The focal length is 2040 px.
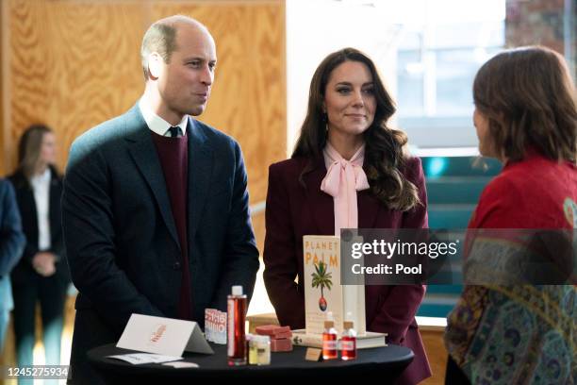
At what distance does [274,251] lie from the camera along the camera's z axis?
6.67m

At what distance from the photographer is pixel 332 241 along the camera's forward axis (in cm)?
576

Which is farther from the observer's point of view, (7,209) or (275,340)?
(7,209)

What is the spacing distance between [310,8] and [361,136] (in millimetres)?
5849

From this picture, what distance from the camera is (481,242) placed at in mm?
4953

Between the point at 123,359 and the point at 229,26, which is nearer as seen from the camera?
the point at 123,359

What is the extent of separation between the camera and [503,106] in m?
5.04

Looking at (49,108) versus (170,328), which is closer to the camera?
(170,328)

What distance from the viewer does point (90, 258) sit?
6.09m

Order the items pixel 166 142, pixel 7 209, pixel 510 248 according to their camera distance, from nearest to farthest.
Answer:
pixel 510 248
pixel 166 142
pixel 7 209

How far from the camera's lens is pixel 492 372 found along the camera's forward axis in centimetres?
497

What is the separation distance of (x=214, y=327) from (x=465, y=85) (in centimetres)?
1308

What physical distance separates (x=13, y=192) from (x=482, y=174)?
3085 millimetres

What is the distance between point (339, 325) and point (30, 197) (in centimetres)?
692

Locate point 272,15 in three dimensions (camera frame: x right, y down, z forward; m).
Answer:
(-0.10, -1.09, 12.57)

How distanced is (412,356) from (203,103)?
1331mm

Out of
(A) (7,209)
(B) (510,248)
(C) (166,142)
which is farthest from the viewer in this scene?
(A) (7,209)

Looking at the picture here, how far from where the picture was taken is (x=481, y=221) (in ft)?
16.3

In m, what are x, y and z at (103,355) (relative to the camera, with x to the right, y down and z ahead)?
(-0.49, 0.43, 5.45)

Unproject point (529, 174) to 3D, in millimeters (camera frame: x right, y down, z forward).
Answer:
(581, -44, 4926)

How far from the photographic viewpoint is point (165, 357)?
5391 millimetres

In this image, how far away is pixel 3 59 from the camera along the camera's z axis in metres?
12.9

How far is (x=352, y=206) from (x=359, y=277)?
83 centimetres
